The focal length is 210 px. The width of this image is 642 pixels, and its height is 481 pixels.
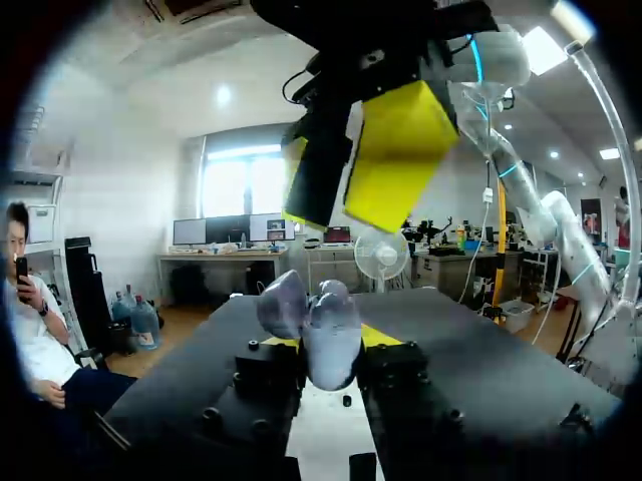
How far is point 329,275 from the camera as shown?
2.429 meters

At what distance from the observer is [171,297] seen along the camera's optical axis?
222.0cm

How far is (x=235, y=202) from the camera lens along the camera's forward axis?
9.068 feet

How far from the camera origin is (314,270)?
2.433 metres

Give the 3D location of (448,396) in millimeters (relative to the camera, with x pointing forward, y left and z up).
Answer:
(186, -152, -194)

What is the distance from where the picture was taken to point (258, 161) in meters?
2.759

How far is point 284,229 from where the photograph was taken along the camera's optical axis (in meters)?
2.457

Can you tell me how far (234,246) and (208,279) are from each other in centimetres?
92.0

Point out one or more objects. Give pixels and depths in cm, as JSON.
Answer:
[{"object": "case", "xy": [327, 327], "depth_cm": 7.1}]

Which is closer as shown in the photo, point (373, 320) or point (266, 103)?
point (373, 320)

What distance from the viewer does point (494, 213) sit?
2609mm

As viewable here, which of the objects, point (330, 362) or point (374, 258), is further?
point (374, 258)

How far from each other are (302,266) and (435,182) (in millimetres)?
2178

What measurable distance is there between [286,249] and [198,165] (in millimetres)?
2001

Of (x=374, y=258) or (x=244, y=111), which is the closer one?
(x=374, y=258)

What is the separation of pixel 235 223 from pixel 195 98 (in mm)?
1722

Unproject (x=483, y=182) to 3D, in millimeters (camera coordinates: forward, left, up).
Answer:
(2624, -2435, 994)

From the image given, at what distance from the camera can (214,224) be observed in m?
2.376
